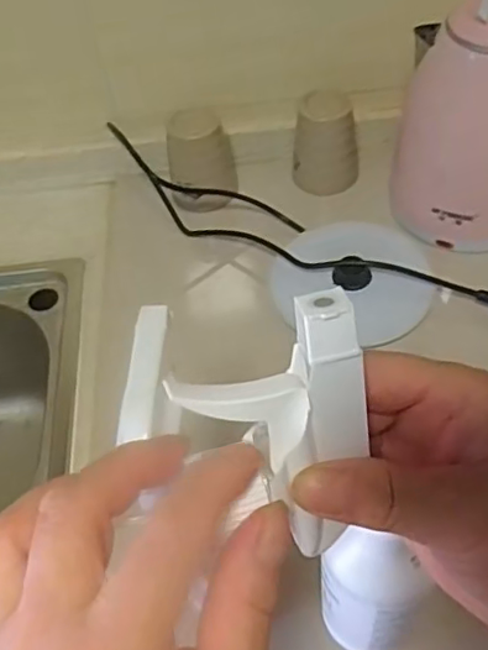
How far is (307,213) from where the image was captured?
2.581 ft

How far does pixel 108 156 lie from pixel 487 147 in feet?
1.418

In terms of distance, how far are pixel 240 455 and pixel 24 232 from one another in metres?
0.661

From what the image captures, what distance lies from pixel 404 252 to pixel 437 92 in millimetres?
150

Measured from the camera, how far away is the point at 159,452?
20.5cm

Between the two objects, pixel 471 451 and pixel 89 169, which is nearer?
pixel 471 451

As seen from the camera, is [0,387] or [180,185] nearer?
[180,185]

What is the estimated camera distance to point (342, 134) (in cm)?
71.9

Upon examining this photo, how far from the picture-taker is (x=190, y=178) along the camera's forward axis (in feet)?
2.398

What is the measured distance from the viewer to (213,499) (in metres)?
0.181

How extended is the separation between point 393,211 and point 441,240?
2.77 inches

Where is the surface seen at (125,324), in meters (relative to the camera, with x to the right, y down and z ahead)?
(-0.122, 0.000, 0.709)

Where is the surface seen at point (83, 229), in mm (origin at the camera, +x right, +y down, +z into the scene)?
(-178, -106, 773)

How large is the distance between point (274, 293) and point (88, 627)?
51.4cm

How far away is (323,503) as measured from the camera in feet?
0.646

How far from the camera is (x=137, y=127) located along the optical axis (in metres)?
0.874

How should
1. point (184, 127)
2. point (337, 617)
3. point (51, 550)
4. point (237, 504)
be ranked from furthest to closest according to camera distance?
point (184, 127), point (337, 617), point (237, 504), point (51, 550)

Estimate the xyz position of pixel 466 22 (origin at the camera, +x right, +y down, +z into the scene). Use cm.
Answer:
(19.1, -25.9, 59.3)

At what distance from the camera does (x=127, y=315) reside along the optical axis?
2.336ft

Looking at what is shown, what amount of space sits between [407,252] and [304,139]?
0.171 m

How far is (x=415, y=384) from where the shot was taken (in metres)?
0.213

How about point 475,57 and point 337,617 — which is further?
point 475,57

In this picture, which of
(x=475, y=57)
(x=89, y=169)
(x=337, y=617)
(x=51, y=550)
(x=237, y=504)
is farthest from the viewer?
(x=89, y=169)
